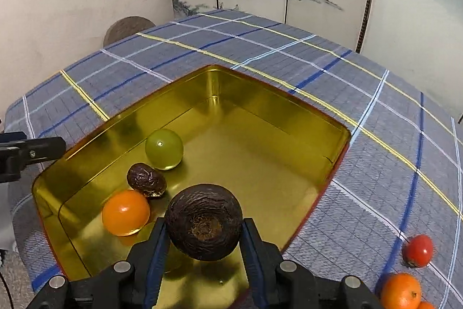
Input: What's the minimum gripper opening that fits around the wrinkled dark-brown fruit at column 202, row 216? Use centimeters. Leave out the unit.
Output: 3.9
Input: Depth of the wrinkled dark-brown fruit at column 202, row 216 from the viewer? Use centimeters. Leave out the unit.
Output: 10.7
